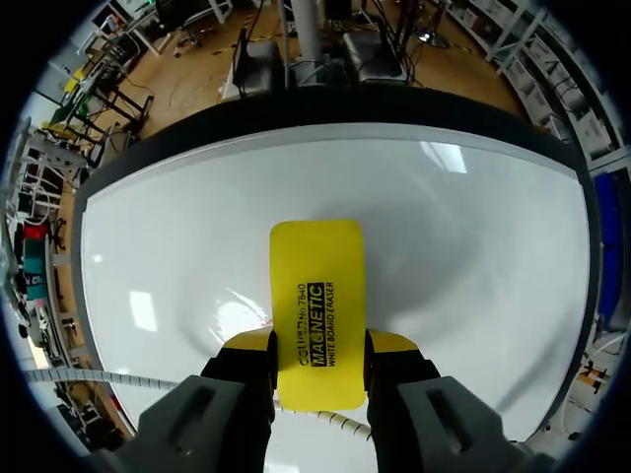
1. Does pixel (295, 363) or pixel (385, 202) sit farther from the camera? Answer in JSON.
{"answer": "pixel (385, 202)"}
2. What is the Euclidean distance between pixel (295, 363) and pixel (200, 195)? [millimetres] Answer in JSON.
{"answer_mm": 149}
3. Where along the depth axis is pixel (251, 226), counting from the camera? [millimetres] Answer in JSON.
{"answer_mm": 149}
4. Checking: how far is pixel (200, 195) from my camera right now? [millimetres] Answer in JSON.
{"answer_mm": 154}
5. Say the depth of pixel (425, 202). [millimetres] Answer in JSON.
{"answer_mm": 141}
6. Quick sanity check: pixel (286, 157) more than 69 millimeters out from the camera? Answer in JSON.
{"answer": true}
7. camera to pixel (212, 253) distance pls
[millimetres] Answer in JSON.
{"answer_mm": 150}
